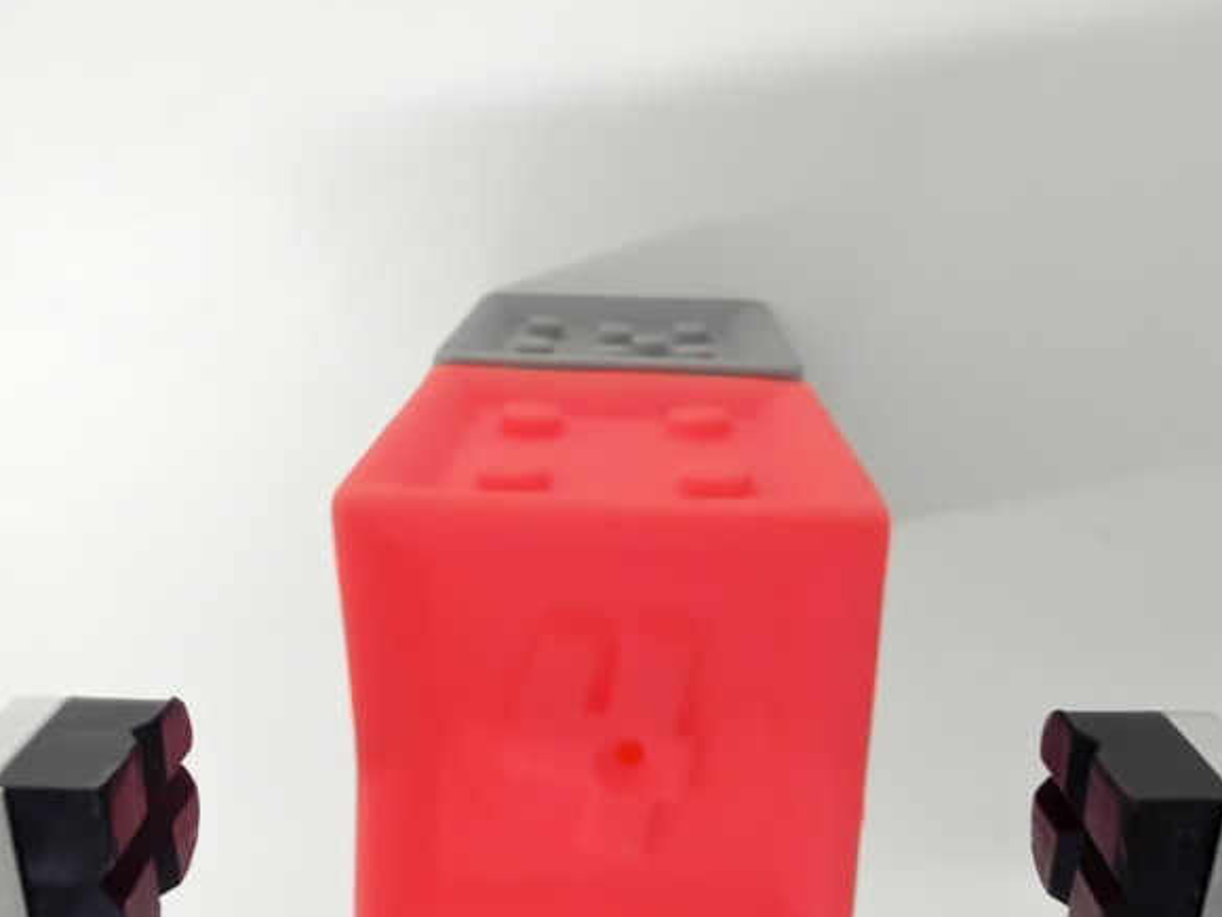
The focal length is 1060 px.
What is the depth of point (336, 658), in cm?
22.4
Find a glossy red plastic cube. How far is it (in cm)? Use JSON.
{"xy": [614, 574], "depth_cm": 10.6}
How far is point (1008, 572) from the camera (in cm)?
22.0
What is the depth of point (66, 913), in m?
0.09
